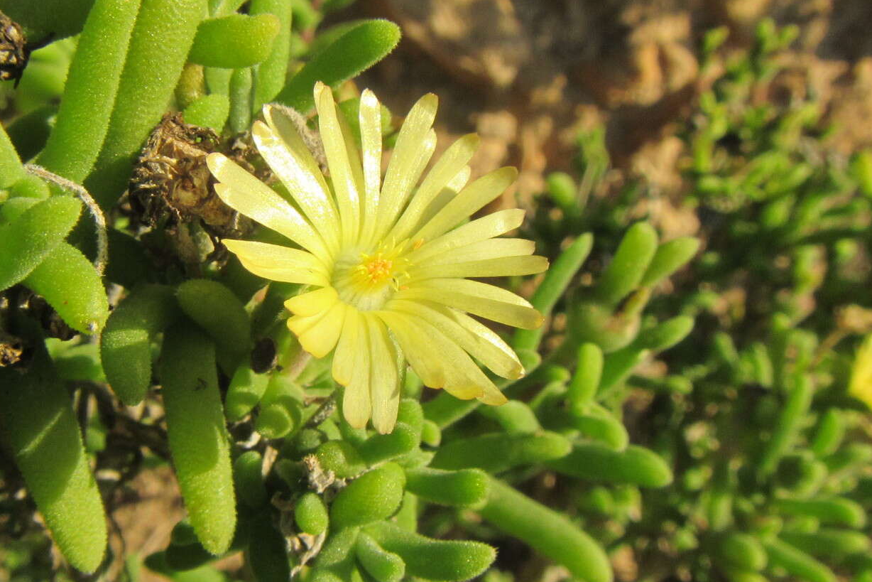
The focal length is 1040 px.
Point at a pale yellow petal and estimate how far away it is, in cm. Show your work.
Position in the image: (340, 163)
Edge pixels: (321, 83), (356, 239)
Size in the image = sqrt((356 - 321)^2 + (239 - 83)^2) = 160 px
Actual size: about 1.5 cm
Depth = focal length * actual size / size in the image = 1040 * 1.5 / 160 = 9.8 cm
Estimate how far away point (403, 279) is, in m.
0.097
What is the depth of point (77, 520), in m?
0.088
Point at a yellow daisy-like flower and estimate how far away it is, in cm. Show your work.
Position in the image: (387, 253)
Edge pixels: (268, 107), (503, 401)
Size in the image = sqrt((503 - 268)^2 + (401 - 107)^2) = 376 px
Actual size: about 3.4 cm
Depth = focal length * actual size / size in the image = 1040 * 3.4 / 376 = 9.4 cm
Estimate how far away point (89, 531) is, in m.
0.089
